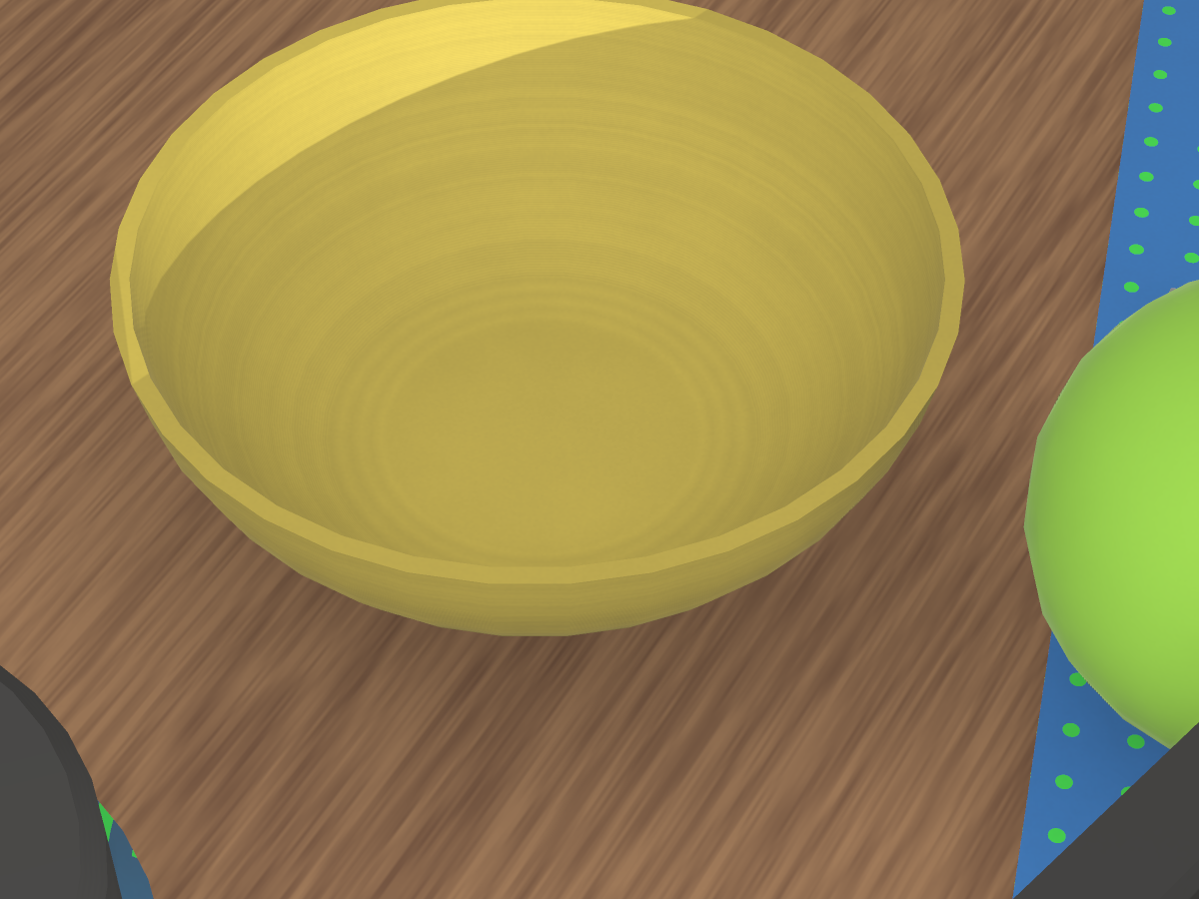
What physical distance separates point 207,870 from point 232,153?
122 mm

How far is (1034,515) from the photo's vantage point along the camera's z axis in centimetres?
38.8

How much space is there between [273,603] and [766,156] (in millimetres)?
114

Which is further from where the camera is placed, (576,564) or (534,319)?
(534,319)

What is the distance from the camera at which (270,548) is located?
391mm

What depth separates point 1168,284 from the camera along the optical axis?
47.3cm

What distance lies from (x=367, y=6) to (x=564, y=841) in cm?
19.8

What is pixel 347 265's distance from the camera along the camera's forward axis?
460 millimetres

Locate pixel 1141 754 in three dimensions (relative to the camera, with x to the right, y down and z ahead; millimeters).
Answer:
(82, 46, 406)

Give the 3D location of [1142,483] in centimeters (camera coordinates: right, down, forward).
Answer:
(7.4, 0.5, 36.6)

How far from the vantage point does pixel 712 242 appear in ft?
1.517

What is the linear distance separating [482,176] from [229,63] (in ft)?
0.240

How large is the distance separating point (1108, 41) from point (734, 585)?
18.0 cm

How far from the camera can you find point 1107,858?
0.252 m

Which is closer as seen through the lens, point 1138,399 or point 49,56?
point 1138,399

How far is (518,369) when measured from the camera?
17.91 inches

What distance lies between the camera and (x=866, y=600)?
0.427 meters

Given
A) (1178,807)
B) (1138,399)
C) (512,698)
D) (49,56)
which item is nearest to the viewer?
(1178,807)

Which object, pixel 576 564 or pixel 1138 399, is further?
pixel 576 564

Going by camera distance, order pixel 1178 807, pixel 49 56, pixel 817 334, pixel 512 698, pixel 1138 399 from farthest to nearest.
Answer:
pixel 49 56, pixel 817 334, pixel 512 698, pixel 1138 399, pixel 1178 807

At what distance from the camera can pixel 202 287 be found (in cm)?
43.7

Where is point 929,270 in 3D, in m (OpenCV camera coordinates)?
(0.052, -0.028, 0.421)

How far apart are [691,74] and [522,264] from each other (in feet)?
0.145
